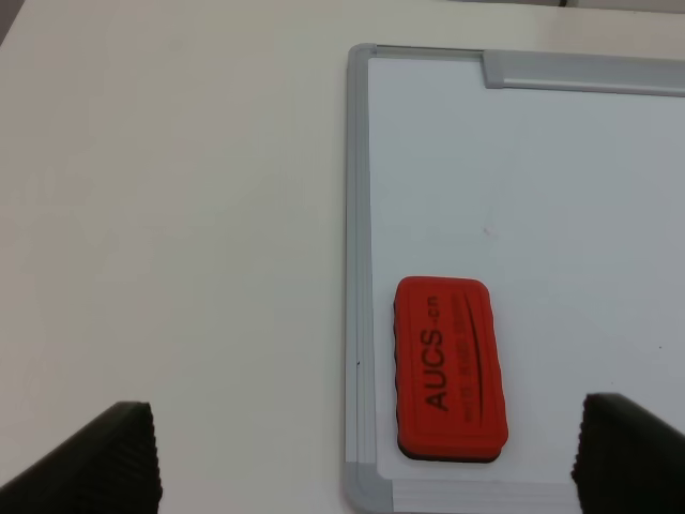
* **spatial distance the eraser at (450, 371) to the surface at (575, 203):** 190 mm
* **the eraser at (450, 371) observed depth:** 370 mm
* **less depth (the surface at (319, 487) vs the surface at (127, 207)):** the surface at (319, 487)
